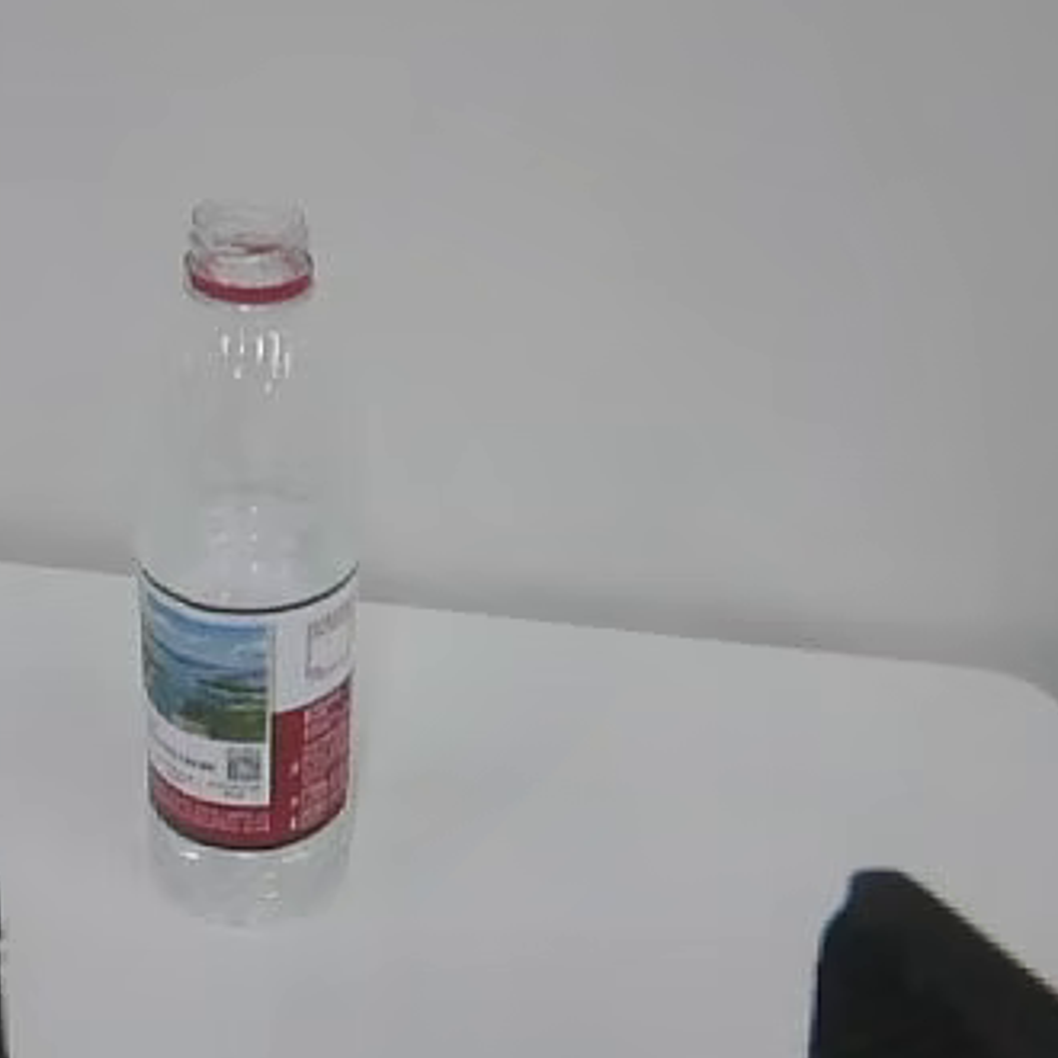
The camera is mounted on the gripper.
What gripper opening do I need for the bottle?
around 0.060 m
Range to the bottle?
around 0.417 m
